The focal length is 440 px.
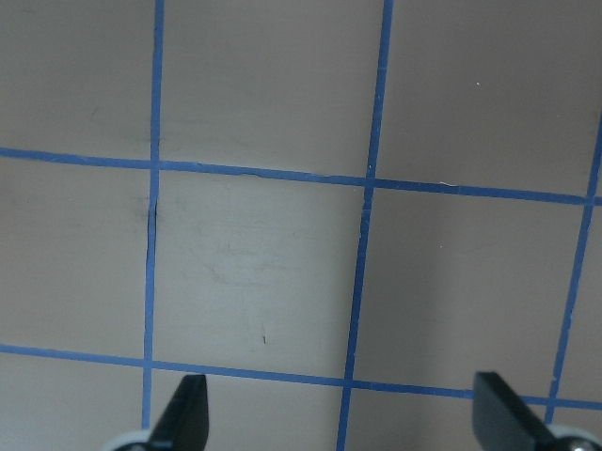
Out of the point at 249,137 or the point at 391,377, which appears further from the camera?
the point at 391,377

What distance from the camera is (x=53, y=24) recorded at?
1.533 feet

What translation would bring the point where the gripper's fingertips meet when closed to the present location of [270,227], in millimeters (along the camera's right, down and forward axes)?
(-51, -55, 331)

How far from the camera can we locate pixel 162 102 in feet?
1.559

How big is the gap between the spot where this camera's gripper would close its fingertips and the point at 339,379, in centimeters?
37.7

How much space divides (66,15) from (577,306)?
25.54 inches

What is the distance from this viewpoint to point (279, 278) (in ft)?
1.639

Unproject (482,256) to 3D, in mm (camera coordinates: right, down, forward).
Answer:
(198, 35, 487)

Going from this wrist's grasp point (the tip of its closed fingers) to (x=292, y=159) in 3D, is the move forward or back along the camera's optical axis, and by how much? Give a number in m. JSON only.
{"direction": "forward", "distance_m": 0.318}

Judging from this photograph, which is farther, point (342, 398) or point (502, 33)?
point (342, 398)

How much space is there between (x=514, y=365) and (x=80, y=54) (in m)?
0.600

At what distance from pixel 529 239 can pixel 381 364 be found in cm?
21.9

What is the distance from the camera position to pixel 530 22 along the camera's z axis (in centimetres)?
44.9

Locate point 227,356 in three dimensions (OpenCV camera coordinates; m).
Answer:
(-0.092, 0.157, 0.516)

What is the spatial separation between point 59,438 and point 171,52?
19.18 inches

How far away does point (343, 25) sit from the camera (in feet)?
1.498

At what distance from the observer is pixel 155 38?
465mm

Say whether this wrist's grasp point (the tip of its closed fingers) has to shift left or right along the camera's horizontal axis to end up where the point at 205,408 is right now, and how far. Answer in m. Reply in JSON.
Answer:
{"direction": "left", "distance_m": 0.045}

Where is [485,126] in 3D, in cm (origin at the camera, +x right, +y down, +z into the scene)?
(19.4, -10.6, 46.6)

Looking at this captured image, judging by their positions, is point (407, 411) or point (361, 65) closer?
point (361, 65)

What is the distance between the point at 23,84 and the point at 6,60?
3.1 cm

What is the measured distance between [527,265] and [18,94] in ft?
1.959

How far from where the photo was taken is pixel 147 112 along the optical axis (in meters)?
0.477

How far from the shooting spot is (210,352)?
516mm

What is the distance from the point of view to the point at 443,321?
1.640ft
